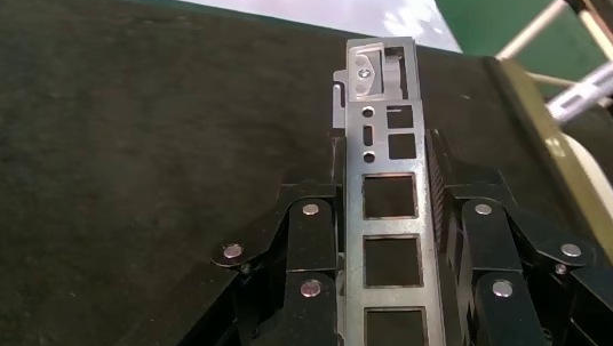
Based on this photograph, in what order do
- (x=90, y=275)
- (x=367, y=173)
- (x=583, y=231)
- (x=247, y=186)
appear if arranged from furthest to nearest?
(x=583, y=231) > (x=247, y=186) > (x=90, y=275) > (x=367, y=173)

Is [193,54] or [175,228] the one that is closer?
[175,228]

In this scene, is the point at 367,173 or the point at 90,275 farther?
the point at 90,275

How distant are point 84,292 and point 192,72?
0.13 metres

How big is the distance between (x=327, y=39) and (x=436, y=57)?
121 millimetres

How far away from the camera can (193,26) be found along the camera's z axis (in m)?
0.30

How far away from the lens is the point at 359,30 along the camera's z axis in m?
0.61

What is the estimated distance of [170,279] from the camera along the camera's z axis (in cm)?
22.7

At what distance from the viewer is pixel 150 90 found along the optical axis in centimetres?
26.9

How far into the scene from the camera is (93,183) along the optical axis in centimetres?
23.1

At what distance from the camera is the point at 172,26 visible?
0.975ft

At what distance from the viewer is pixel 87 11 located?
0.901ft

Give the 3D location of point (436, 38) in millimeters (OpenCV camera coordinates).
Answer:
(186, -194, 689)

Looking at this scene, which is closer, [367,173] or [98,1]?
[367,173]

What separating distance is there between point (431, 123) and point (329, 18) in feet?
0.90

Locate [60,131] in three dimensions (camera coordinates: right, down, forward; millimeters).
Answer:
(-111, -19, 236)

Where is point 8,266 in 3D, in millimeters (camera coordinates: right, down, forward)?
(-111, 35, 201)

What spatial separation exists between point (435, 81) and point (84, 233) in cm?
29.5

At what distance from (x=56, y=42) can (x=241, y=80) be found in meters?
0.10

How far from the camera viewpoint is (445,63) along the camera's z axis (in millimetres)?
434

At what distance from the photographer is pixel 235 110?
0.949 ft

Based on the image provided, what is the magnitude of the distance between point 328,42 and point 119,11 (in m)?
0.14

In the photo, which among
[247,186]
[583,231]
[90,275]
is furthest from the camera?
[583,231]
